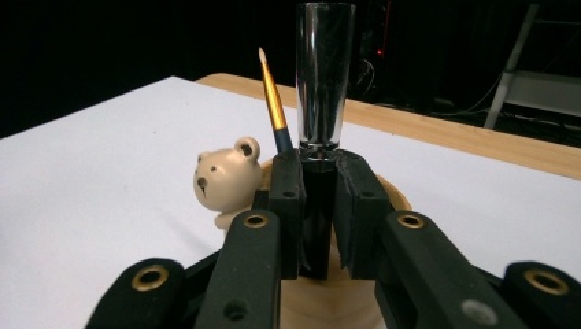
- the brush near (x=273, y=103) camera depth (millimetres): 137
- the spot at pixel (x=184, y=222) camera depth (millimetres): 229
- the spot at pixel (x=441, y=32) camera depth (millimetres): 1389
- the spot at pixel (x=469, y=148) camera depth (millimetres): 313
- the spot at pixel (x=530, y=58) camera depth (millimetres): 1208
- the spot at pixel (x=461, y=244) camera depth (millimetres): 192
